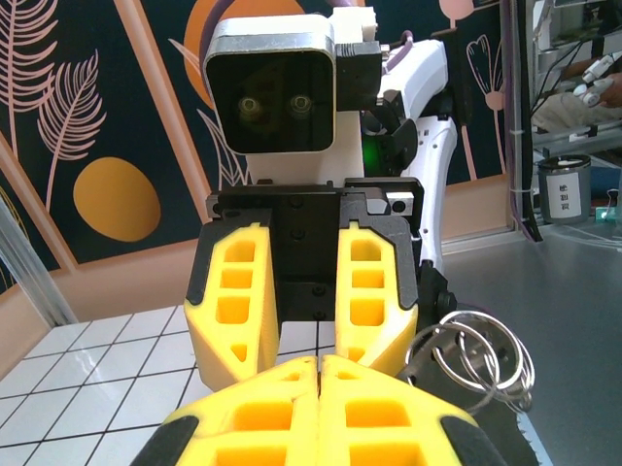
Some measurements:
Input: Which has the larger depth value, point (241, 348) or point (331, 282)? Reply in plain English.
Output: Checking point (241, 348) against point (331, 282), the farther from the camera turns out to be point (331, 282).
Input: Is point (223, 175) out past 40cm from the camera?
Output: yes
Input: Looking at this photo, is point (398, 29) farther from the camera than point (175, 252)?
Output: no
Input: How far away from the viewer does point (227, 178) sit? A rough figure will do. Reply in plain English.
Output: The distance between the lens and point (227, 178) is 74cm.
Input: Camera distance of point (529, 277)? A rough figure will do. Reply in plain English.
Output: From the look of it, point (529, 277) is 60cm from the camera.
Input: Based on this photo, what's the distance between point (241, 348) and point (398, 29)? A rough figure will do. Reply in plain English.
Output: A straight line from point (241, 348) to point (398, 29) would be 64cm long.
